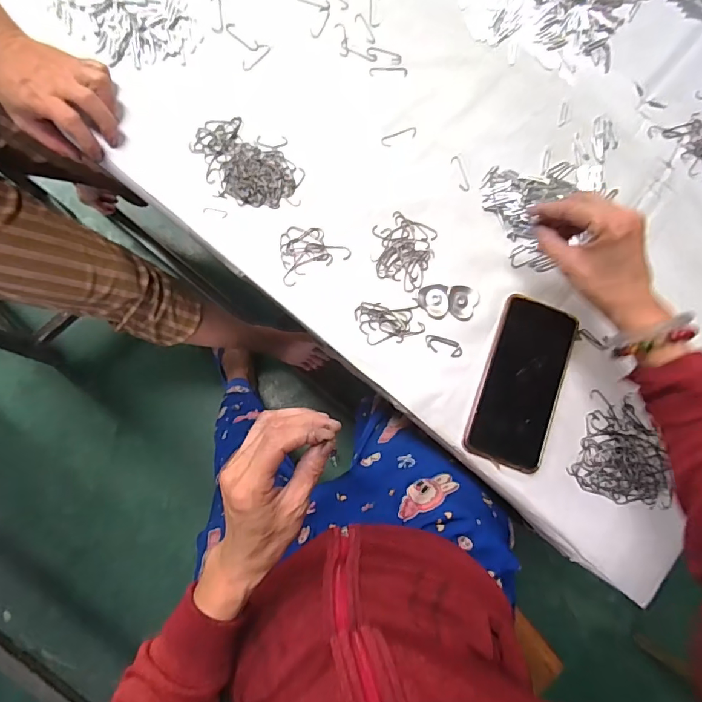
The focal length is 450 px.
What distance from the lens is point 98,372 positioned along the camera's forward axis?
1.167 meters

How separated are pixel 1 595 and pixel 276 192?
1175mm

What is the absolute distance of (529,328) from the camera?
457mm

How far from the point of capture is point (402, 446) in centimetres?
53.8

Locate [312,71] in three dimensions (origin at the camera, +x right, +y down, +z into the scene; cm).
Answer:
(-4.1, -30.6, 50.6)

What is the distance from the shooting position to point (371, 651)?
0.842 ft

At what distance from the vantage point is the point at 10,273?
0.615 metres

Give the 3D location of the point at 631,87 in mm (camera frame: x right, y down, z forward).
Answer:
(329, -307, 528)

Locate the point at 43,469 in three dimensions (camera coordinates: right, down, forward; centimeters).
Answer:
(-74.4, 29.2, 111.1)

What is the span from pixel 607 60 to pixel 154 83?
512mm

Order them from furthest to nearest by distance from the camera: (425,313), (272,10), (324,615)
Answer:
(272,10) > (425,313) > (324,615)

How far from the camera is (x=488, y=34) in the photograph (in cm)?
52.7

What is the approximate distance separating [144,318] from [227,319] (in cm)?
22.1

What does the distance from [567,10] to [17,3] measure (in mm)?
610

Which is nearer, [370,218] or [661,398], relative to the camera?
[661,398]

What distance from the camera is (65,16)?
49.6 centimetres

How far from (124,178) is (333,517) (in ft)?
1.396

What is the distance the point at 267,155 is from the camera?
0.480 m

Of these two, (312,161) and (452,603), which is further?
(312,161)

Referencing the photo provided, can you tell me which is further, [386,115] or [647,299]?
[386,115]

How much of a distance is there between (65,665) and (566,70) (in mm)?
1464

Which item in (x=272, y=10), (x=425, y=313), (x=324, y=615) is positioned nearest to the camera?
(x=324, y=615)

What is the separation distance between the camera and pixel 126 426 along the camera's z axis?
115.3 cm
